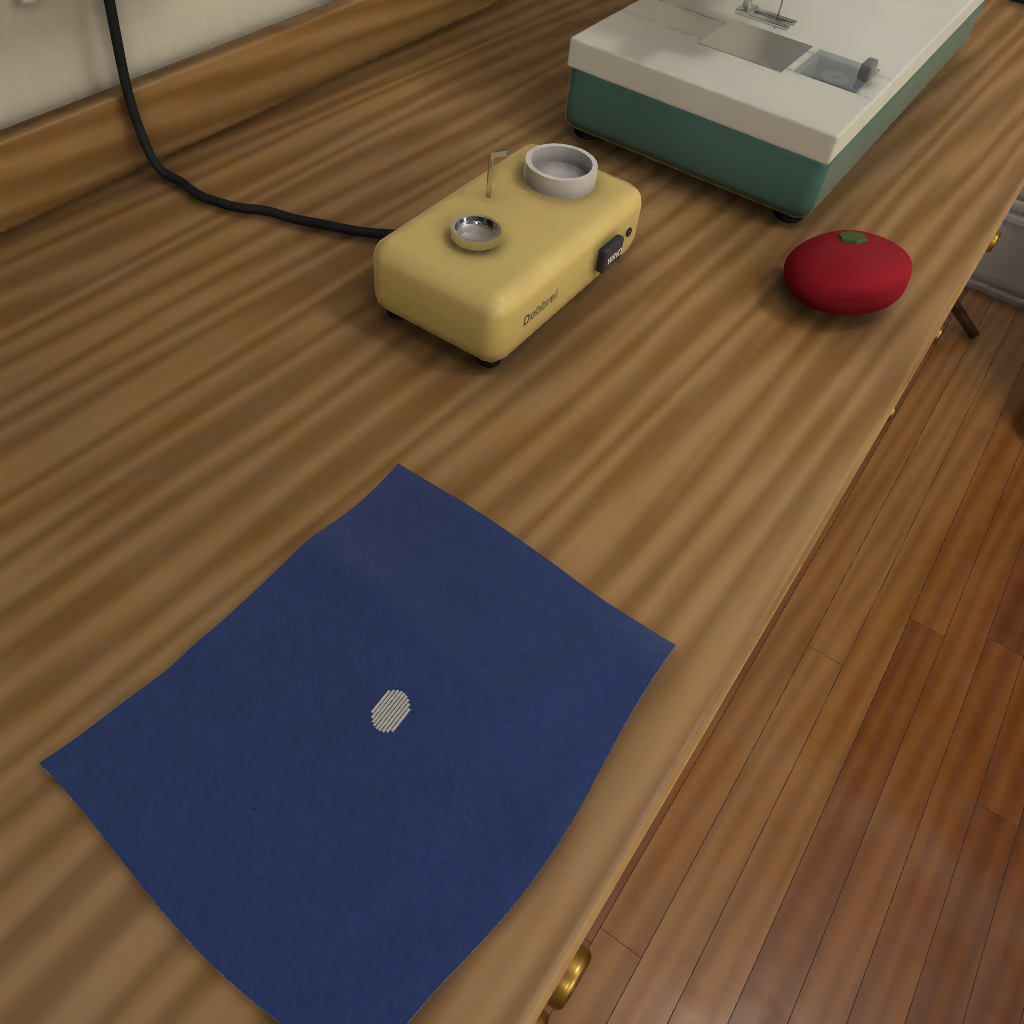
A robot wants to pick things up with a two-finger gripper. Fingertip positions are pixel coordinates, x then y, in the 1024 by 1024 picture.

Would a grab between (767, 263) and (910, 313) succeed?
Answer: Yes

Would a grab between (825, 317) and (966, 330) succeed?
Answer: No

